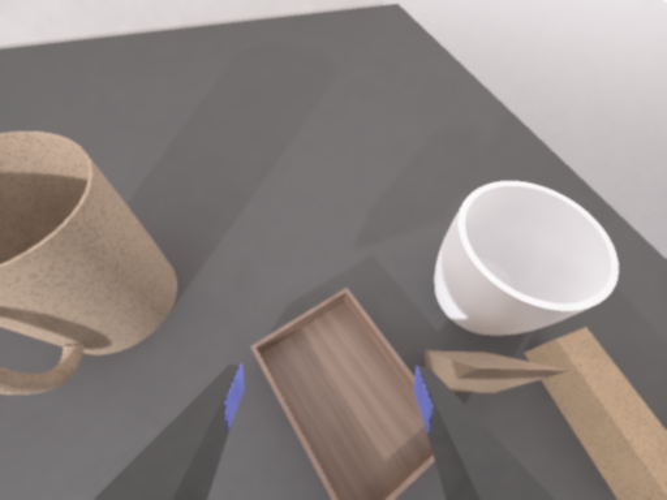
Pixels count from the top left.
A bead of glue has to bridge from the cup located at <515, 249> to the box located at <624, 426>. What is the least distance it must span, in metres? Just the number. 0.009
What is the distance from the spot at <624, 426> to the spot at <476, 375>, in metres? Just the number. 0.093
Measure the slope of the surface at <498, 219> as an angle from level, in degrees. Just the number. 85
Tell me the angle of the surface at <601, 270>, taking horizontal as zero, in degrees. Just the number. 90
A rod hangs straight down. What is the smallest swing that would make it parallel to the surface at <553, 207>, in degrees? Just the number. 1
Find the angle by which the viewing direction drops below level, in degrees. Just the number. 58
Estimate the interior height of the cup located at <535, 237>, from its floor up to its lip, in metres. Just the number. 0.077
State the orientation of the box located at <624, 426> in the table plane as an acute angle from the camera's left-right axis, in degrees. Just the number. 71
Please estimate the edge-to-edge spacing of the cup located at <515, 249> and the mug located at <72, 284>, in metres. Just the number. 0.192
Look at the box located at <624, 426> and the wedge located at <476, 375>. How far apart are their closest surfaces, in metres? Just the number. 0.029
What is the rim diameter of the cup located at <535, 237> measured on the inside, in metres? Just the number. 0.085
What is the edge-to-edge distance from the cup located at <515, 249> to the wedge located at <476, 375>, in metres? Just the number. 0.013
